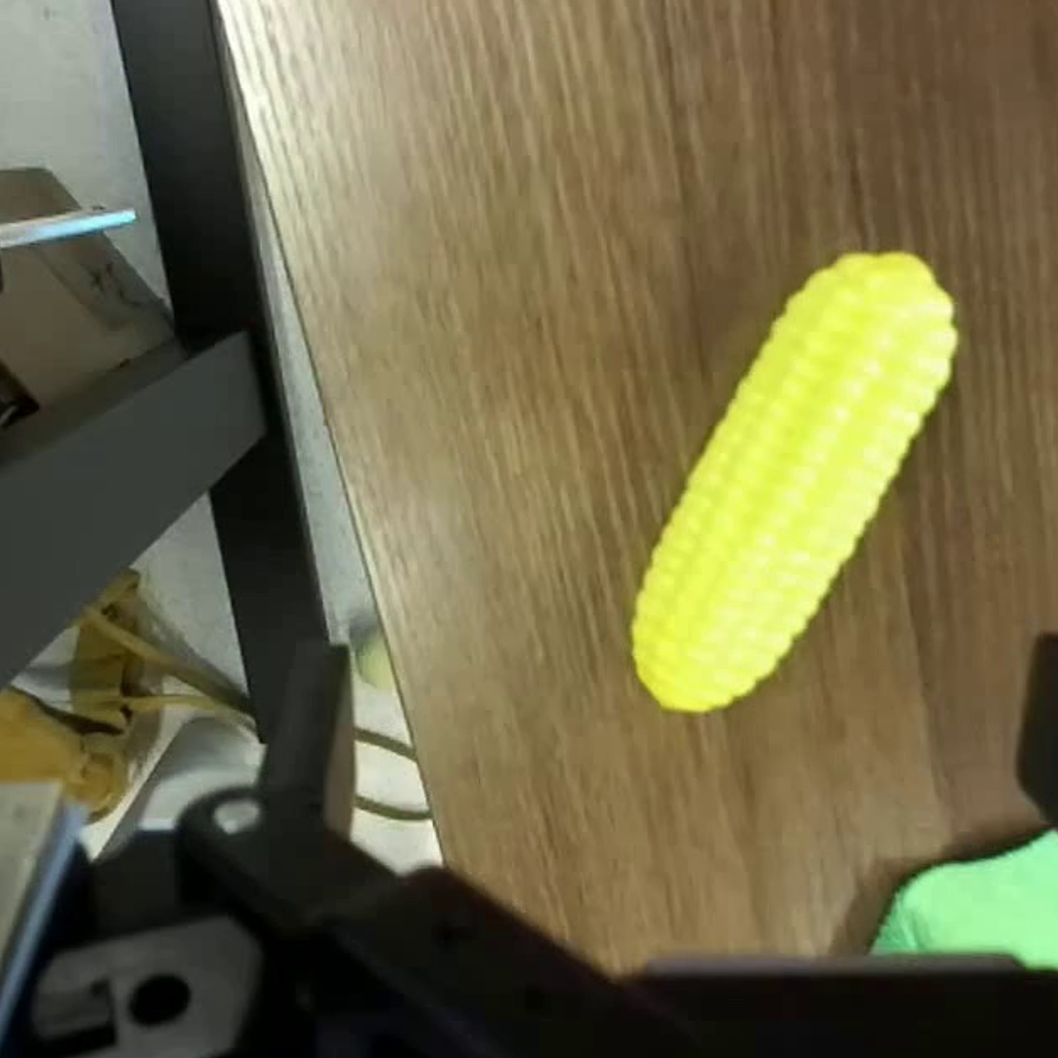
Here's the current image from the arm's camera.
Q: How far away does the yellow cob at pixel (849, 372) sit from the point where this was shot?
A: It's 21.8 cm away.
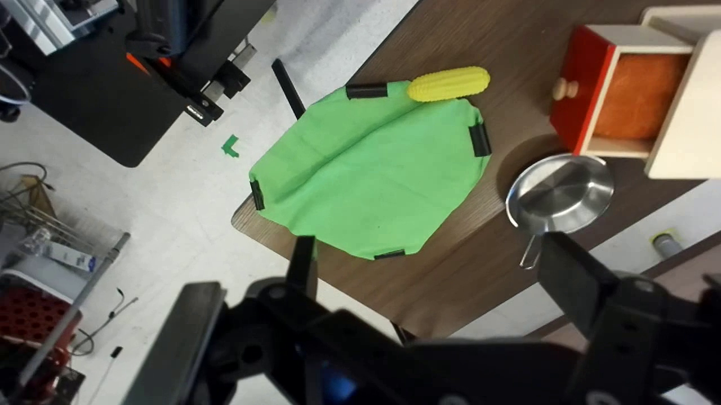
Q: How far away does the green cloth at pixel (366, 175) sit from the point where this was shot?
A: It's 57.3 cm away.
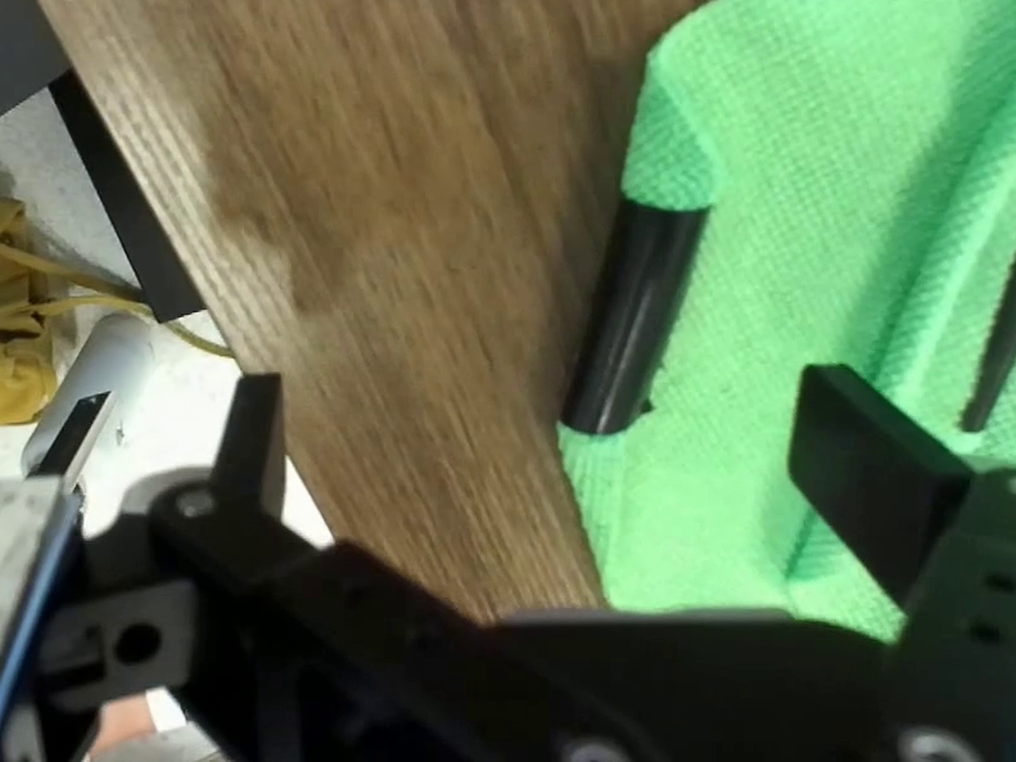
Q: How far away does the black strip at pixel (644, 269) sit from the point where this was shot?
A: It's 17.5 cm away.
